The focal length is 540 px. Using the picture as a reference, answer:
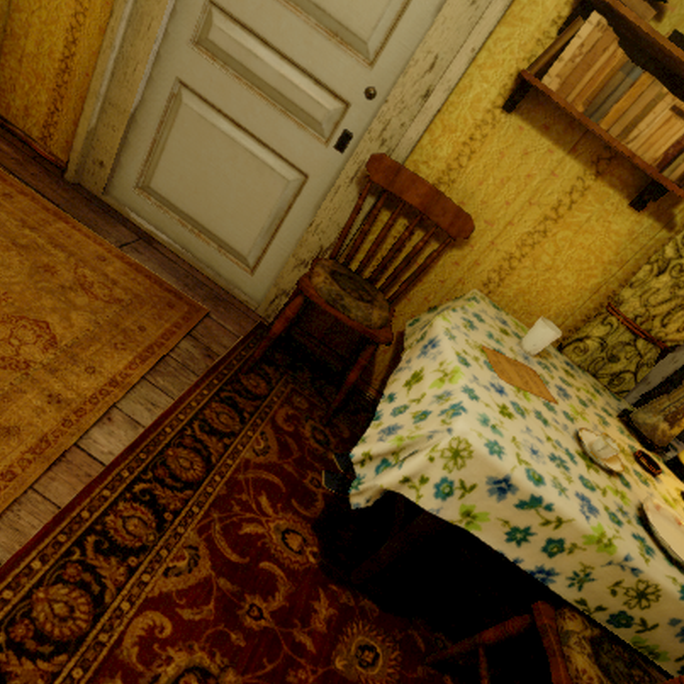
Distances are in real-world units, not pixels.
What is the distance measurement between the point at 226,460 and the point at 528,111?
1.93m

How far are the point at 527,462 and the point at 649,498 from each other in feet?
1.77

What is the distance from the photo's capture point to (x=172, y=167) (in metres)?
2.99

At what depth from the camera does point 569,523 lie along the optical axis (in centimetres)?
154

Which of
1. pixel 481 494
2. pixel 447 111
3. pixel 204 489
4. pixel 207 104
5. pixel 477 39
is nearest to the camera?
pixel 481 494

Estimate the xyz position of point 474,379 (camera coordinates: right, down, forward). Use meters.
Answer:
(0.42, 0.13, 1.82)

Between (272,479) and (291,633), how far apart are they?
0.64m

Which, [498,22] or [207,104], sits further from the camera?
[207,104]

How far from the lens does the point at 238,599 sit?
1664mm

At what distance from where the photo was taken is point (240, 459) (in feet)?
7.09

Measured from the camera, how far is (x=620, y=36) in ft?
7.71

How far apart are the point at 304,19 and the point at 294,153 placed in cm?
55

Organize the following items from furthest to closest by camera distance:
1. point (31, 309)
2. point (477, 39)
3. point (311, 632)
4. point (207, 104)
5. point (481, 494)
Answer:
point (207, 104)
point (477, 39)
point (31, 309)
point (311, 632)
point (481, 494)

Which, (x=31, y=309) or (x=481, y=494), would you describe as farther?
(x=31, y=309)

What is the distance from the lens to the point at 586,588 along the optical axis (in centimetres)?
160

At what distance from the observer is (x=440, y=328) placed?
6.67ft

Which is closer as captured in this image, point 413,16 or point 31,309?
point 31,309

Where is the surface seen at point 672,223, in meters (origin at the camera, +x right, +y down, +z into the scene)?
(1.39, -0.48, 2.53)

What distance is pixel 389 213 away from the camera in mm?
2776

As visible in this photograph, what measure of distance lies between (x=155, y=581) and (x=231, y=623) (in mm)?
276

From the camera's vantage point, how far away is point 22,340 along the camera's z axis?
6.45 feet

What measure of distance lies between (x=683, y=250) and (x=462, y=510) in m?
1.57

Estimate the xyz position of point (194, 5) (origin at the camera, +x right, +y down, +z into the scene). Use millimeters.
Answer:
(-704, -1539, 2685)
